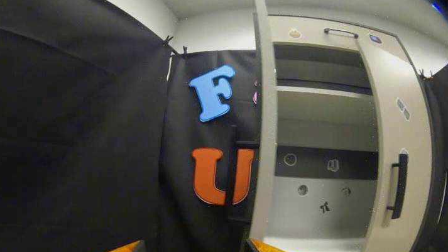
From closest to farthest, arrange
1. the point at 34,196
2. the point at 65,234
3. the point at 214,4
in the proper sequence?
the point at 34,196
the point at 65,234
the point at 214,4

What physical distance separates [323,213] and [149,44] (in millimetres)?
1156

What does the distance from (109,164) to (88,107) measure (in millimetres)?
260

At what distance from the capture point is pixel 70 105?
543mm

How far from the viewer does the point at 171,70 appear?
1113mm

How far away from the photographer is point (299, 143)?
0.641m

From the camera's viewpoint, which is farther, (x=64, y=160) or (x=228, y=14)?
(x=228, y=14)

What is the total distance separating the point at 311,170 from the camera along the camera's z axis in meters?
0.610

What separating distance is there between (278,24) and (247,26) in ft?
4.217

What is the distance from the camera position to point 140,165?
0.812 meters

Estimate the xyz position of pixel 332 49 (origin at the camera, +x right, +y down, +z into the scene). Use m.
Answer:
(0.312, -0.256, 0.474)

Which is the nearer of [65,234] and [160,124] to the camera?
[65,234]

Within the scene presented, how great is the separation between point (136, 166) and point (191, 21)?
5.630 ft

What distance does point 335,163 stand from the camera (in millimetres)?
603

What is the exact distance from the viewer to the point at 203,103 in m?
1.035

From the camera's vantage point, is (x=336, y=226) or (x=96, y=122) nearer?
(x=336, y=226)

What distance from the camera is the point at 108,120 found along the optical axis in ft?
2.257

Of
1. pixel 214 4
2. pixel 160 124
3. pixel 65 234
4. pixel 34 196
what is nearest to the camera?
pixel 34 196

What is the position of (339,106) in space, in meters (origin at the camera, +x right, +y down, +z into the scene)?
(0.336, -0.075, 0.511)

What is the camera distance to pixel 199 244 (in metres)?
0.821

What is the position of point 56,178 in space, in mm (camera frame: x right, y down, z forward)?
(-539, 174, 460)

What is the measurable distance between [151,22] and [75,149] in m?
1.423

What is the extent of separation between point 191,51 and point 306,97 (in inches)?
35.77
